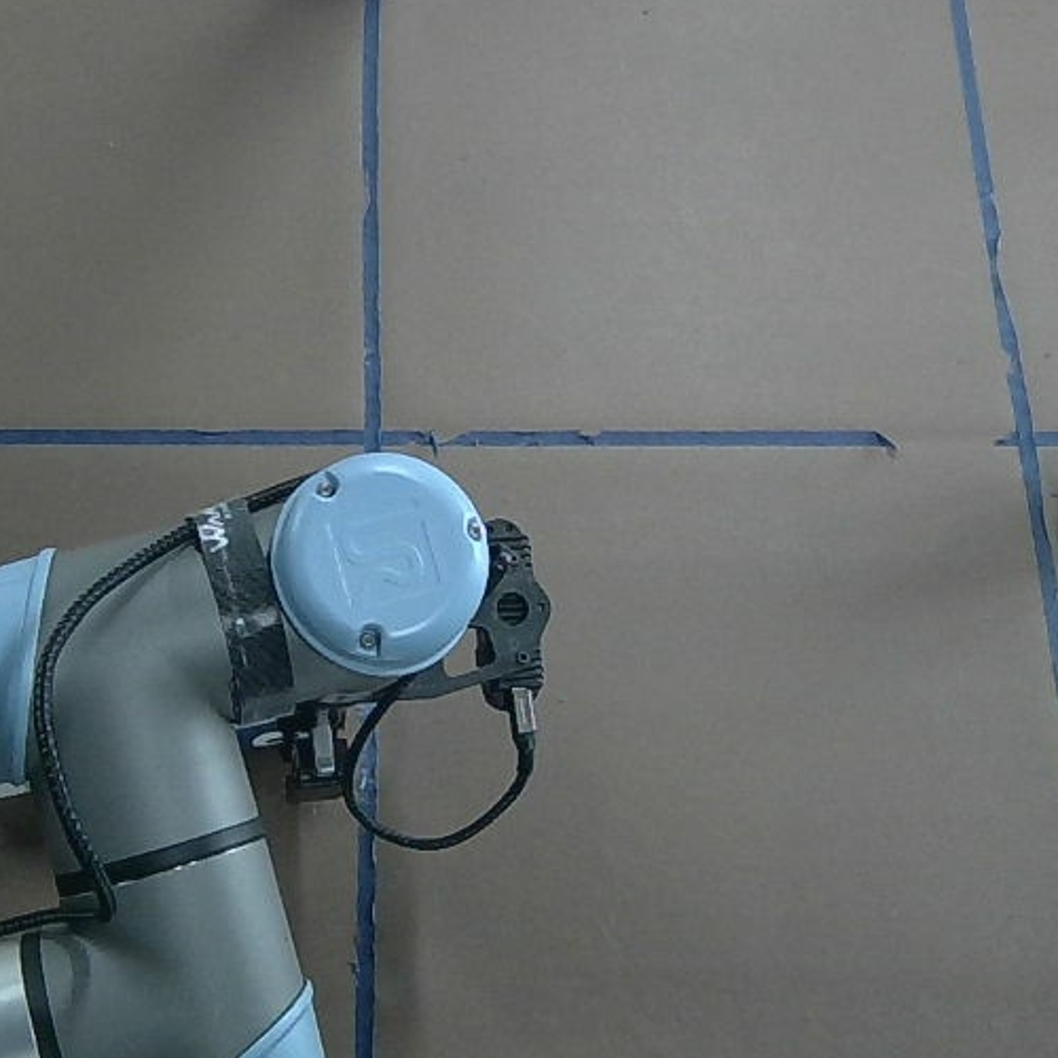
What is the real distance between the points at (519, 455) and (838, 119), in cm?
33.1
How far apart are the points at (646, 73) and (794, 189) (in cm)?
12.7
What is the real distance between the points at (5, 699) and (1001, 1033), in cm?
56.2
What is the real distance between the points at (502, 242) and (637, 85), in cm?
15.3
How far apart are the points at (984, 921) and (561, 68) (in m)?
0.603
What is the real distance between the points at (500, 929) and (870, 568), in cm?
30.5
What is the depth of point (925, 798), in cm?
82.2
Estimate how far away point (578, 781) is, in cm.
82.1
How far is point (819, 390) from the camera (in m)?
0.909
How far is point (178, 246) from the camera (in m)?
0.943
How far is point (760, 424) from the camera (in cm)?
90.0
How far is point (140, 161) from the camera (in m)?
0.969
